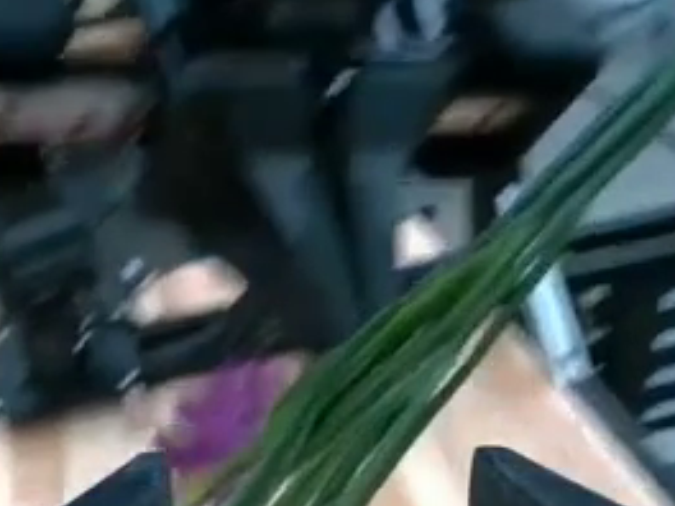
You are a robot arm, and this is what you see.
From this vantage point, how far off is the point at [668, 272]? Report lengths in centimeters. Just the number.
74.5

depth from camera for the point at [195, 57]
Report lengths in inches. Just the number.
7.5

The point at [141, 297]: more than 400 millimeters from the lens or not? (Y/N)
Y

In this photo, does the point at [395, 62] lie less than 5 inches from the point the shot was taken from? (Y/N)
N

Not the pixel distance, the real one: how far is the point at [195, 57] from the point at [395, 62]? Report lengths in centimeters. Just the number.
5.5

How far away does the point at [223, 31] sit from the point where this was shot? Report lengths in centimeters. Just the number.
20.1

